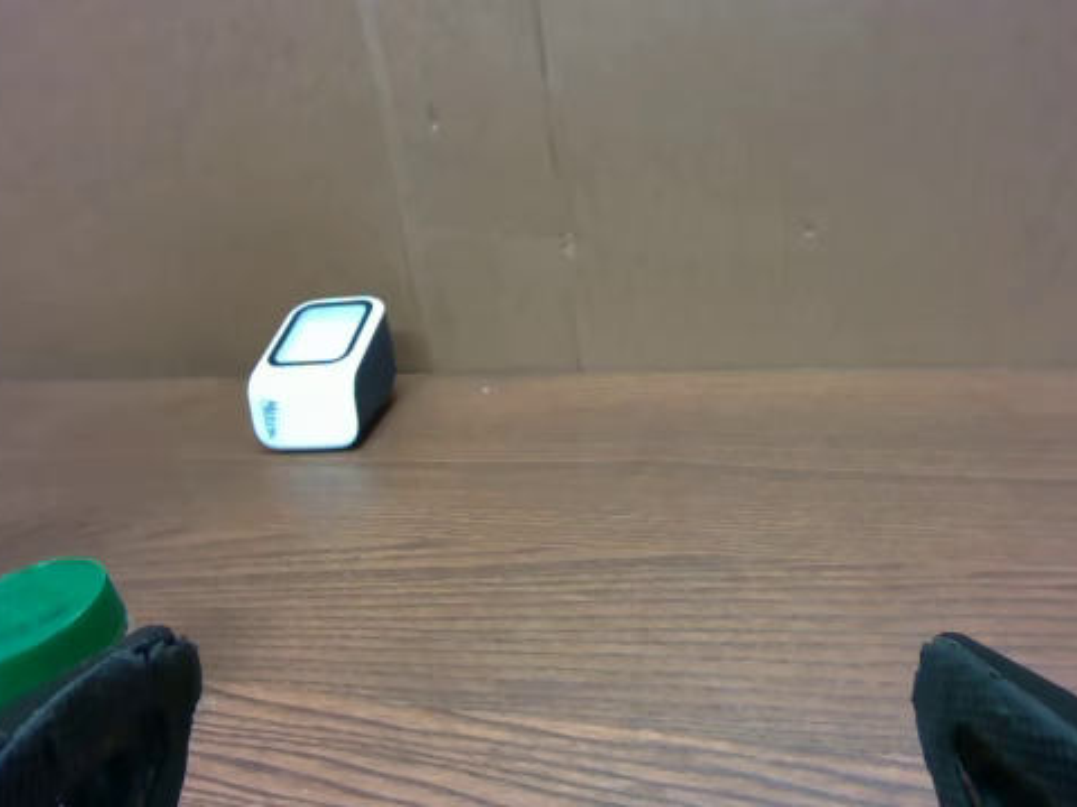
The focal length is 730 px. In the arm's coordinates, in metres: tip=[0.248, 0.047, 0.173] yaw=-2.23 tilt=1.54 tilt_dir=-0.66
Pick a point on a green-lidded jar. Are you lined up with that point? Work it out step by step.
Green-lidded jar: at (41, 617)
Where the gripper would land if lowered vertically: below the image
Error right in the image: about -0.222 m
Error up in the image: about 0.147 m
Image right, in the arm's axes = (cos(yaw), sin(yaw)) = (cos(-2.23), sin(-2.23)) = (-0.612, -0.790)
Image up, in the arm's axes = (-sin(yaw), cos(yaw)) = (0.790, -0.612)
Move = error right * image right + error up * image up = -0.222 * (-0.612, -0.790) + 0.147 * (0.790, -0.612) = (0.252, 0.085) m
Goal = tip + move = (0.248, 0.047) + (0.252, 0.085) = (0.500, 0.132) m
Length of the move = sqrt(0.252^2 + 0.085^2) = 0.266 m
Lined up (within 0.02 m)? 0.266 >= 0.02, so no
